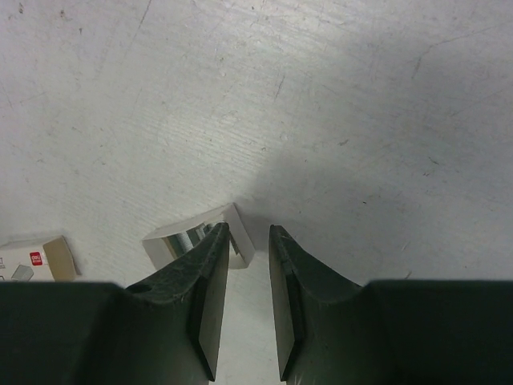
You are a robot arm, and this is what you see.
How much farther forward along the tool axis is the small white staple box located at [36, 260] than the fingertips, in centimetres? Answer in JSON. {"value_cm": 0.8}
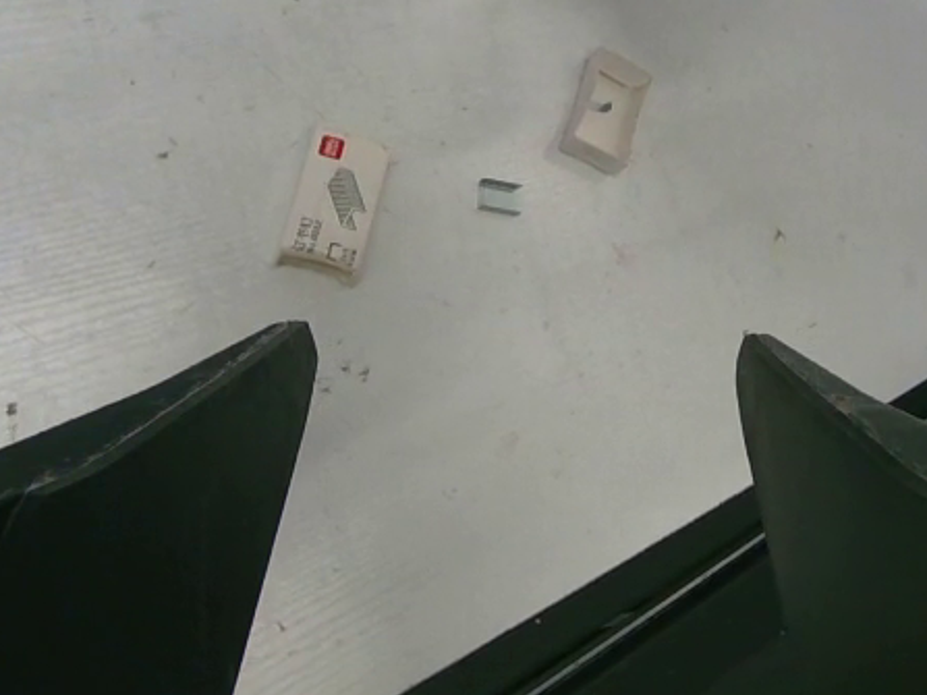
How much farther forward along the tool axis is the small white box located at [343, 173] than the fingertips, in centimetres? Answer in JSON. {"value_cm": 13.4}
